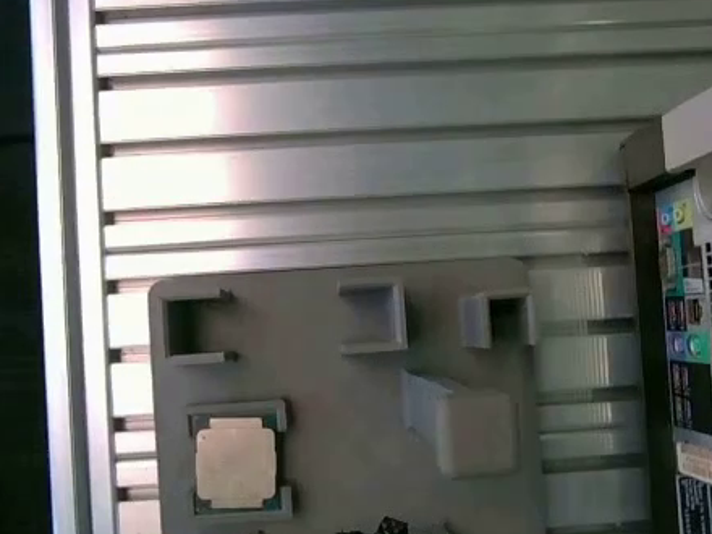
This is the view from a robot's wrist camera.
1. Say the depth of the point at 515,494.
0.364 meters
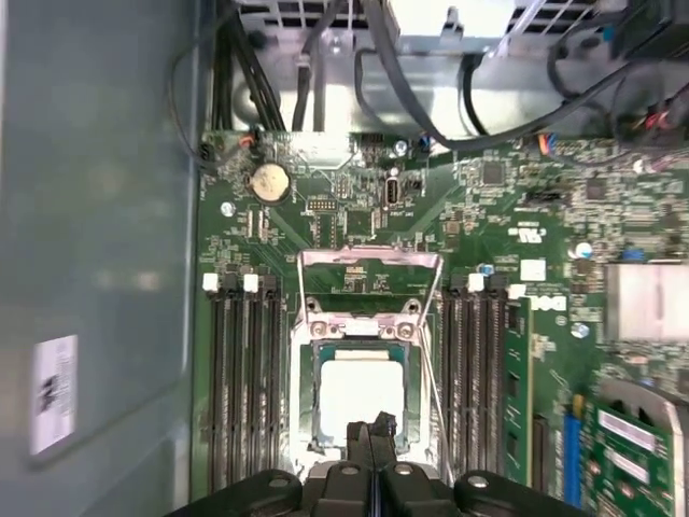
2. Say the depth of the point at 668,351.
0.234 meters
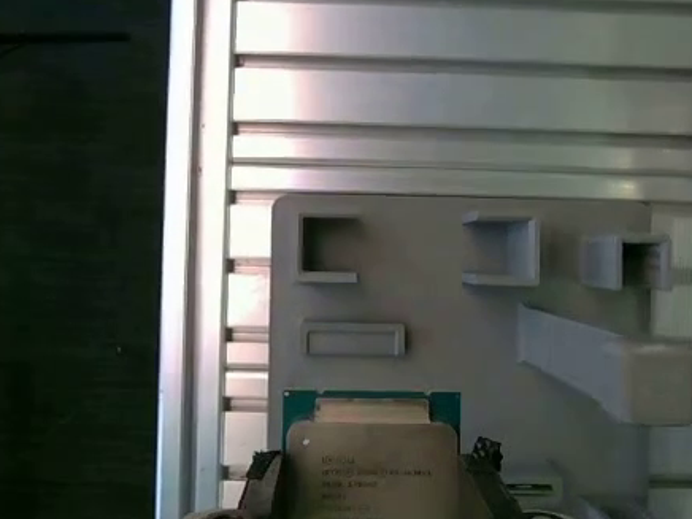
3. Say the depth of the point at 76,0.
1.179 meters
